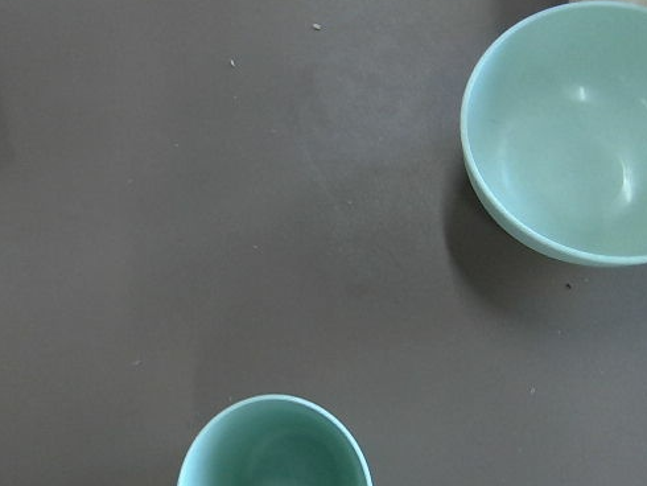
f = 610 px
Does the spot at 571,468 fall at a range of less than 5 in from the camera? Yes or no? no
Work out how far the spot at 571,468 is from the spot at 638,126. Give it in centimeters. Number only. 18.0
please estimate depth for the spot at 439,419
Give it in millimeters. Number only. 311
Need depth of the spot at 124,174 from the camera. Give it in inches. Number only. 14.3
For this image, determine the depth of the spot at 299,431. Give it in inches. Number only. 12.2
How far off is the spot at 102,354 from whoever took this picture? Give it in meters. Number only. 0.332
